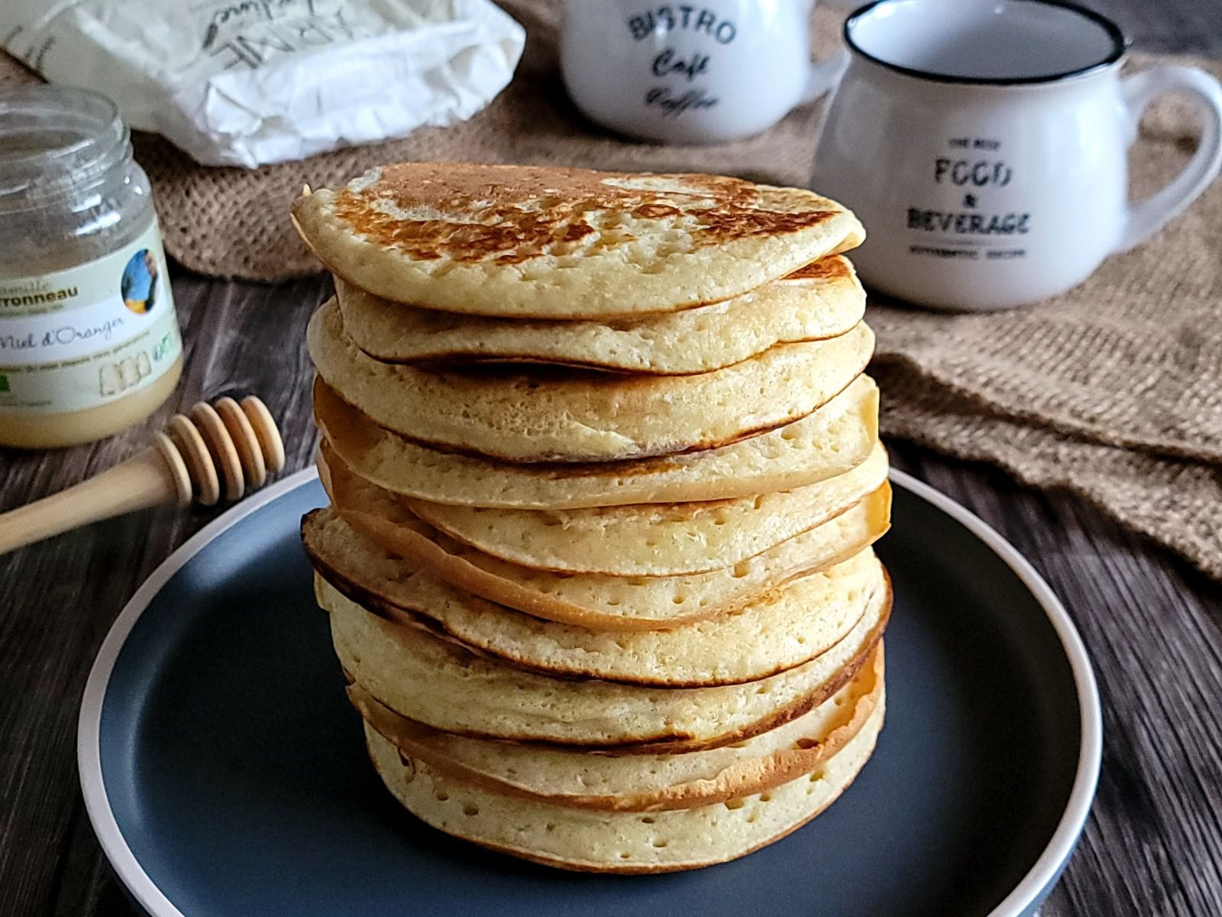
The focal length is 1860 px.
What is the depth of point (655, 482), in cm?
36.2
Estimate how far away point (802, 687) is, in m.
0.396
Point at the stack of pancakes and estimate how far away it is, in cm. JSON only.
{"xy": [602, 507], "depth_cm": 37.0}
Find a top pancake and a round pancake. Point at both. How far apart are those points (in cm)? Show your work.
Top pancake: pixel (562, 236), depth: about 37.1 cm
Round pancake: pixel (605, 652), depth: about 37.6 cm
Gap across the image: about 8.4 cm
Depth gap = 37.6 - 37.1 = 0.5 cm
Distance = sqrt(gap across the image^2 + depth gap^2) = sqrt(8.4^2 + 0.5^2) = 8.4 cm
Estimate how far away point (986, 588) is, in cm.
46.9
